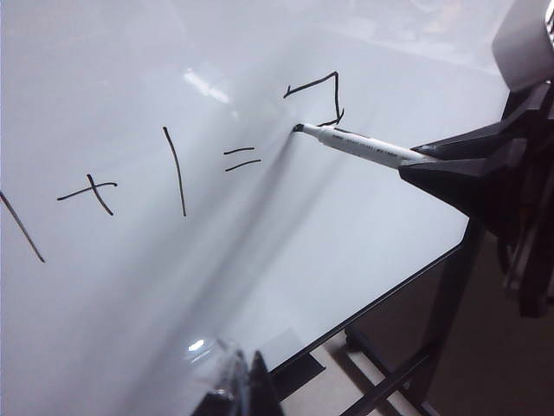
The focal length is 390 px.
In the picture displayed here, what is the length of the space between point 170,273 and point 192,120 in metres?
0.12

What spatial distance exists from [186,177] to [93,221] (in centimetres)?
6.5

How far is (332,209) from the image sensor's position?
0.39 metres

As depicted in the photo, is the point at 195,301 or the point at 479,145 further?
the point at 195,301

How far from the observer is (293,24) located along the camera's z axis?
0.27 metres

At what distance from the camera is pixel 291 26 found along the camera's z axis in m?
0.27

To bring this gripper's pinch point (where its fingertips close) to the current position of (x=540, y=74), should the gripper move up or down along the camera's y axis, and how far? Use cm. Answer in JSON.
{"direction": "up", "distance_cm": 9.0}

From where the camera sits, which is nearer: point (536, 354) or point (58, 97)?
point (58, 97)

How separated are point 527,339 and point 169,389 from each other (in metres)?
1.08

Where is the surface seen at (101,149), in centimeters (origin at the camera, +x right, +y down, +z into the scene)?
(-10.7, -3.5, 23.2)

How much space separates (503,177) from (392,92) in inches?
6.93

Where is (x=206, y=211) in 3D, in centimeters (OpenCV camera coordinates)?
(-6.0, 0.2, 30.0)

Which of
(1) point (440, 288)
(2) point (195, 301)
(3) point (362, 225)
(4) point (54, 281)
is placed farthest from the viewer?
(1) point (440, 288)

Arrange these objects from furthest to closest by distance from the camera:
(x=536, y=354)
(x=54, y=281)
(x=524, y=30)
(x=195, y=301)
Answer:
(x=536, y=354), (x=195, y=301), (x=54, y=281), (x=524, y=30)

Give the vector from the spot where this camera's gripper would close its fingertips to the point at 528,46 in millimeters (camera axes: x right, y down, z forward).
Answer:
(103, -101, 57)

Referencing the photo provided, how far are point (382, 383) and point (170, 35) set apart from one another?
81.4cm

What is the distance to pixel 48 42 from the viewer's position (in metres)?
0.19

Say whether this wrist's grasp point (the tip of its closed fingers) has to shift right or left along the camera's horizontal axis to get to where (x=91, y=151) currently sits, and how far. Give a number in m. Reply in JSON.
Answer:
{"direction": "left", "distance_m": 0.103}

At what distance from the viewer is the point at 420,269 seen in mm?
597

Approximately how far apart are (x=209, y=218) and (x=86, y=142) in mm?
107

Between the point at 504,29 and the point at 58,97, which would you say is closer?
the point at 504,29

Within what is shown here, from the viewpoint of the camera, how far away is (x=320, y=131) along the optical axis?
293 mm

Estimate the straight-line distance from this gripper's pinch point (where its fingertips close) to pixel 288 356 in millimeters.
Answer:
424

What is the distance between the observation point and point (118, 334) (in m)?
0.31

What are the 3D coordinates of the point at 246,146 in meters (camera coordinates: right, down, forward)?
(-0.028, -0.047, 0.292)

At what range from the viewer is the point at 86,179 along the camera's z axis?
23.5 cm

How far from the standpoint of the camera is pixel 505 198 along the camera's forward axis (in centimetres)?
21.4
